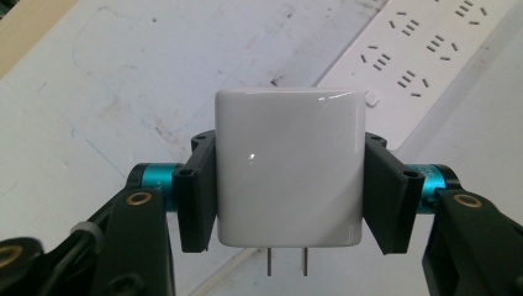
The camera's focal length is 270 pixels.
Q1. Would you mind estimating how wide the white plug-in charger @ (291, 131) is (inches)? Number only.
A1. 1.9

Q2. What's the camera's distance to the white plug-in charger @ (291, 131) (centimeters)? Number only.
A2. 8.6

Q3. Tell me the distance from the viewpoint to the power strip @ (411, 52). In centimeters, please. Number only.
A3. 23.0

